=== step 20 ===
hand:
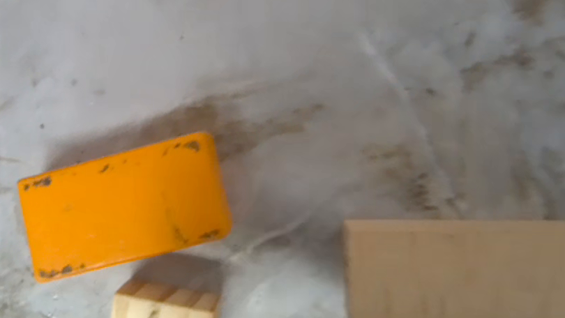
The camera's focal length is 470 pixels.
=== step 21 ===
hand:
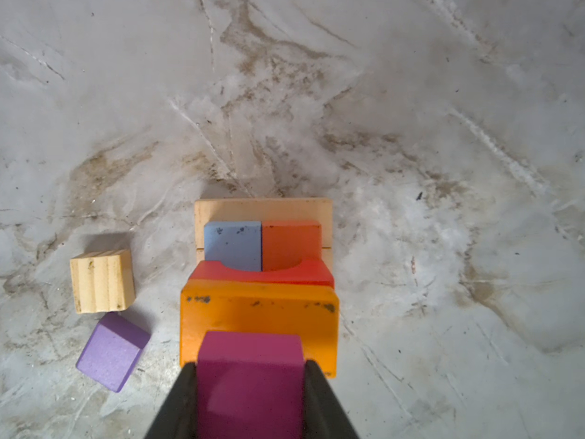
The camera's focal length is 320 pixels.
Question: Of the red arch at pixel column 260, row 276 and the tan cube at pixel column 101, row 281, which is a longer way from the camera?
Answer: The tan cube.

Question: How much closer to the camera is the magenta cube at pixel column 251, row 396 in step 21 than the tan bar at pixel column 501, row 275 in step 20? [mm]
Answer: 36 millimeters.

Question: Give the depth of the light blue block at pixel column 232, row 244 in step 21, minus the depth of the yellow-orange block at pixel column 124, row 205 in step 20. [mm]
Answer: 23 millimeters.

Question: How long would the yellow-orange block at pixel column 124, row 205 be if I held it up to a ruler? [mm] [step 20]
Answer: Approx. 59 millimeters.

